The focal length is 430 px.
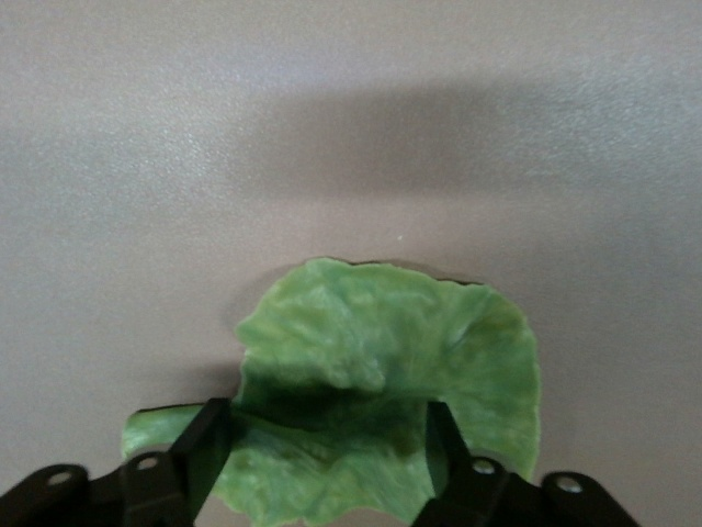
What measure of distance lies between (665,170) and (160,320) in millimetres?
171

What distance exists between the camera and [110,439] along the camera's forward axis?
15.7 cm

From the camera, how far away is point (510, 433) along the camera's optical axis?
0.487 ft

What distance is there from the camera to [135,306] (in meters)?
0.143

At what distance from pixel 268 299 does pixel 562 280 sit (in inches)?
3.88

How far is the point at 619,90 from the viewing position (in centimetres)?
12.6

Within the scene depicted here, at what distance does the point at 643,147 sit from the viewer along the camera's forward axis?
0.429 feet

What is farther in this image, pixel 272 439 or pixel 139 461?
pixel 272 439

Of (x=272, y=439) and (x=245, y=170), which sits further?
(x=272, y=439)

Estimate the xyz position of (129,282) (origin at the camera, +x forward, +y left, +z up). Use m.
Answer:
(0.141, 0.075, -0.005)

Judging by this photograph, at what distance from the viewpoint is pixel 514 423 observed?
14.8cm

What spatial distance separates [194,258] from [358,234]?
54 millimetres

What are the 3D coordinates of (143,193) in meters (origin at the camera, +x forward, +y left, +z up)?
(0.133, 0.067, 0.023)

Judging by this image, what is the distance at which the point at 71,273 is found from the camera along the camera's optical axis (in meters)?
0.140

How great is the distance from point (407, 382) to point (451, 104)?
91 millimetres

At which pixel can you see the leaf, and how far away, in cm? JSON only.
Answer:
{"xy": [385, 385], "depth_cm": 14.8}

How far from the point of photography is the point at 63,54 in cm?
12.2
